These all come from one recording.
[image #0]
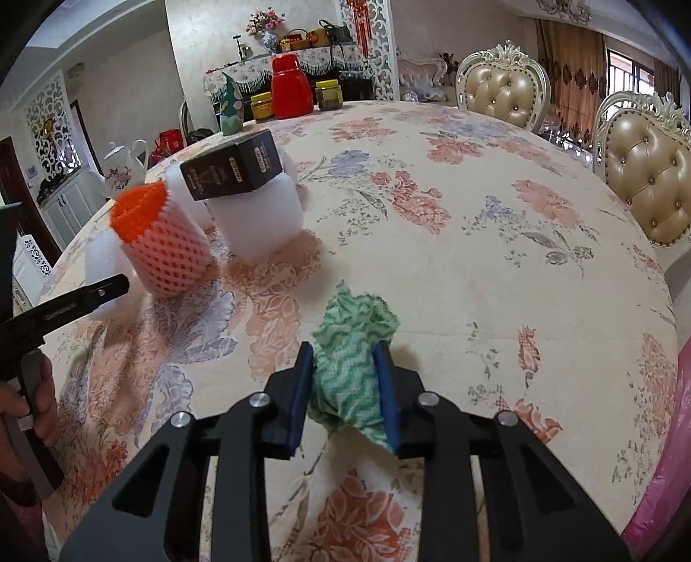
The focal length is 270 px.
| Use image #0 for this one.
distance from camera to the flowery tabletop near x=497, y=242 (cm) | 20.7 |
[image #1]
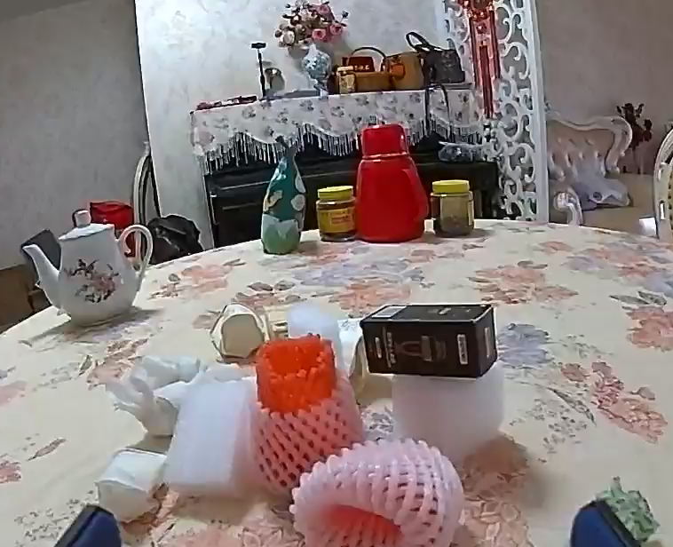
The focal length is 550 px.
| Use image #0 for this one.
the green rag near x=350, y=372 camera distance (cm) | 10.6 |
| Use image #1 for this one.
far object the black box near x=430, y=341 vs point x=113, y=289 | point x=113, y=289 |
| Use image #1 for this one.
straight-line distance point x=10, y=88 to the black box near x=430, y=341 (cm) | 438.4 |
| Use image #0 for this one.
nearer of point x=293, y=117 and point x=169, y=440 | point x=169, y=440 |
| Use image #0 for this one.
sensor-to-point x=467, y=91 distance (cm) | 97.8 |
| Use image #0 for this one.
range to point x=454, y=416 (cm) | 6.8 |
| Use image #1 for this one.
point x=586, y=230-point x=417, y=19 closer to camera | point x=586, y=230 |
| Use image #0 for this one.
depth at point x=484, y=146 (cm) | 40.1 |
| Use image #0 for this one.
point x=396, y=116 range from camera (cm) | 59.9 |
